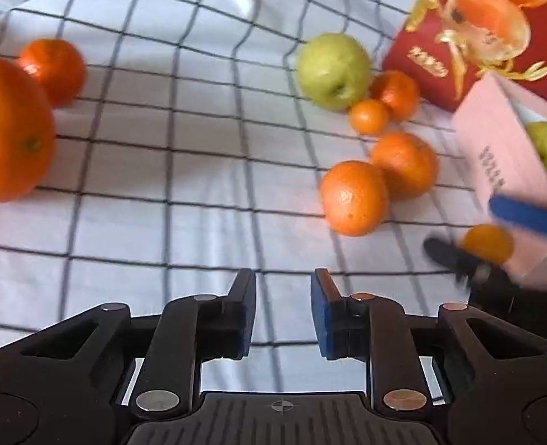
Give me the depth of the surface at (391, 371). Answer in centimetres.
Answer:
7.2 centimetres
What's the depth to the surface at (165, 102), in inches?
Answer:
10.4 inches
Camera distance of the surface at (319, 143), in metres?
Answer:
0.289 metres
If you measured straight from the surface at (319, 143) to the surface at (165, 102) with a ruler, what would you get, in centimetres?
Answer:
11.0 centimetres
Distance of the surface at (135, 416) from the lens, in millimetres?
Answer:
61 millimetres
